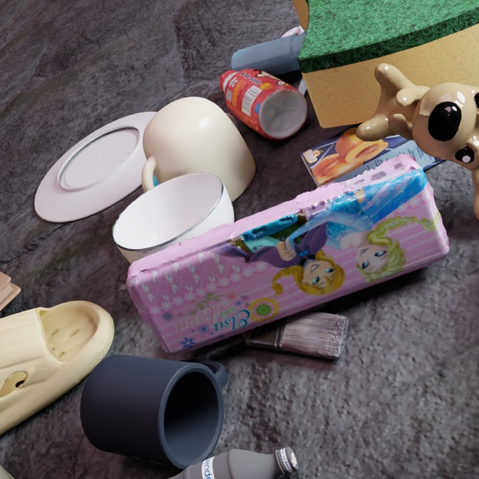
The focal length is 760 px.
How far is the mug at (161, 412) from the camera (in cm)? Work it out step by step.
Opposite edges: (79, 412), (224, 412)
True size ≈ 10.6 cm
Size in pixels = 224 − 79 = 145 px
Depth = focal length × true size / size in pixels = 760 × 10.6 / 145 = 55.6 cm
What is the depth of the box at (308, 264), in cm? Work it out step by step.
Opposite edges: (141, 317), (436, 204)
True size ≈ 24.9 cm
Size in pixels = √((436 − 141)² + (317 − 204)²) = 316 px
Depth = focal length × true size / size in pixels = 760 × 24.9 / 316 = 59.9 cm
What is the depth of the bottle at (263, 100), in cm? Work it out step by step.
Opposite edges: (220, 77), (303, 124)
True size ≈ 10.6 cm
Size in pixels = √((303 − 220)² + (124 − 77)²) = 95 px
Depth = focal length × true size / size in pixels = 760 × 10.6 / 95 = 84.8 cm
